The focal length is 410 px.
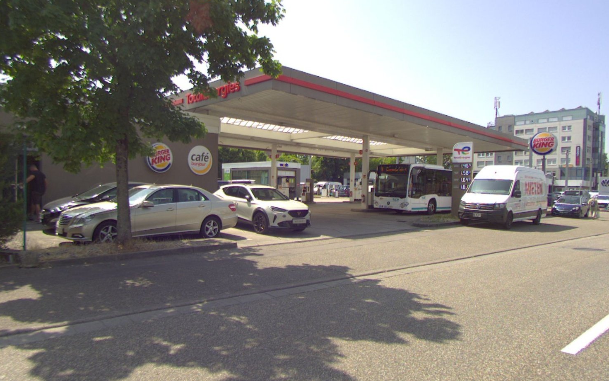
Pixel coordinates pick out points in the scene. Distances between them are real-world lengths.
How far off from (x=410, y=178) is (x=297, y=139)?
1134 cm

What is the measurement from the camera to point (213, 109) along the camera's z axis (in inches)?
770

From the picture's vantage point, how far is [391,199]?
24796 mm

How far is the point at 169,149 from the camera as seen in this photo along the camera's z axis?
17.2 meters

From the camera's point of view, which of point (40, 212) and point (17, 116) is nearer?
point (17, 116)

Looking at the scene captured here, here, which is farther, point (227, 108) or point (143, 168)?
point (227, 108)

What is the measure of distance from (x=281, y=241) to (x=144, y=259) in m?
4.26

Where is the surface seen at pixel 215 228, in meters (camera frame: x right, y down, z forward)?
(-2.55, 1.04, 11.55)

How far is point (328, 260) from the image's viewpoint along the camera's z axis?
8.82m

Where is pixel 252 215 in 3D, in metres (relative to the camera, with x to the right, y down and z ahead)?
(-1.73, 0.80, 13.41)

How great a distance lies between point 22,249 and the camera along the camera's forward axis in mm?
7103

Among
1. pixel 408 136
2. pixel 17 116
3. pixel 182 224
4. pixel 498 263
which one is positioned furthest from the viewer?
pixel 408 136

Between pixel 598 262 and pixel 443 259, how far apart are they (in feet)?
11.2

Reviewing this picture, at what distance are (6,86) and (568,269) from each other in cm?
1143

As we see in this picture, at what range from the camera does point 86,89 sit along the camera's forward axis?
7543 millimetres

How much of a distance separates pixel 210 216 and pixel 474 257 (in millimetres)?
6860

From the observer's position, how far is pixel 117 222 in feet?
27.8

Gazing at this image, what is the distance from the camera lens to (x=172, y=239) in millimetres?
10468

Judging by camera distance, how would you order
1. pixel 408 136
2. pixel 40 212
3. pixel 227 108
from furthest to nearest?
pixel 408 136 > pixel 227 108 > pixel 40 212

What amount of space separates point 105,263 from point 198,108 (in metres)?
13.3

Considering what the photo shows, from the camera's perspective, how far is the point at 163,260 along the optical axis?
7863 mm

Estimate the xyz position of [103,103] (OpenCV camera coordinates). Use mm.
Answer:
(-3900, -1616, 7706)

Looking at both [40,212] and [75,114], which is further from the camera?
[40,212]
